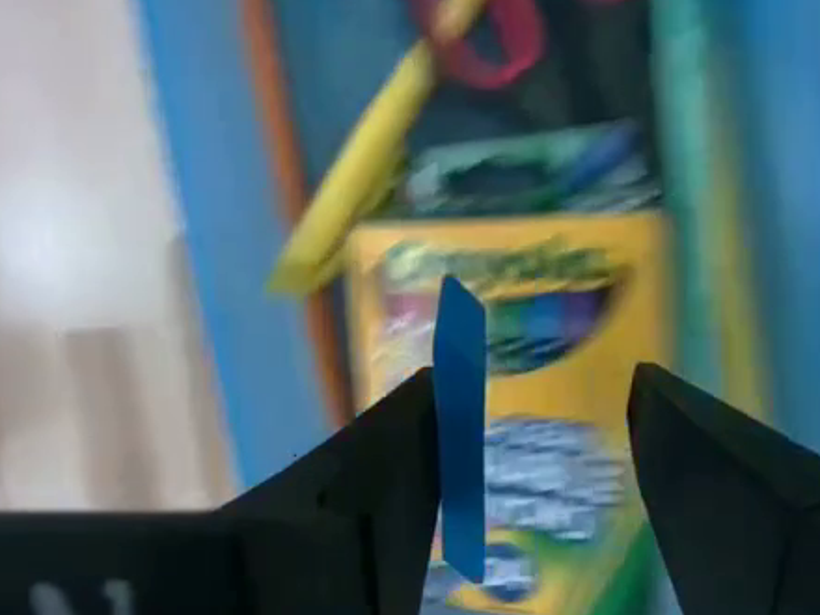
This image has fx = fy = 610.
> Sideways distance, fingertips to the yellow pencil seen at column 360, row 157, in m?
left 0.043 m
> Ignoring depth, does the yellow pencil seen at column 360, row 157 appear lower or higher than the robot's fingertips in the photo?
higher
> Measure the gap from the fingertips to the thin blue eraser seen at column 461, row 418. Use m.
approx. 0.021 m
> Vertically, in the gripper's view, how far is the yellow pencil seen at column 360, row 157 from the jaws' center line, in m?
up 0.031 m
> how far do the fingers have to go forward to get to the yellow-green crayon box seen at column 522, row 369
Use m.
approx. 0.024 m
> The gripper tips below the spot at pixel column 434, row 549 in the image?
no
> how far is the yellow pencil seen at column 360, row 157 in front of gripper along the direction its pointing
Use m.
approx. 0.068 m
